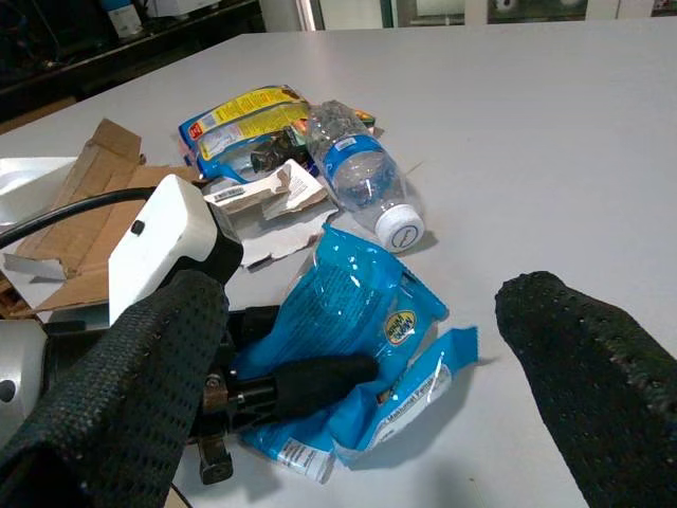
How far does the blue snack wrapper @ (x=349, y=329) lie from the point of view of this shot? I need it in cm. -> approx. 20.3 cm
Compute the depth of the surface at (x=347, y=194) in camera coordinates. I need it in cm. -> approx. 31.0 cm
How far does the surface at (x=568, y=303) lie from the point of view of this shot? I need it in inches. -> approx. 3.1 in
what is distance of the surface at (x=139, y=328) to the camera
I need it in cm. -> approx. 7.0 cm
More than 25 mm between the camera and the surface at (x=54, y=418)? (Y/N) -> Y
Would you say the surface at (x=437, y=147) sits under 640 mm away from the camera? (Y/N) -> Y
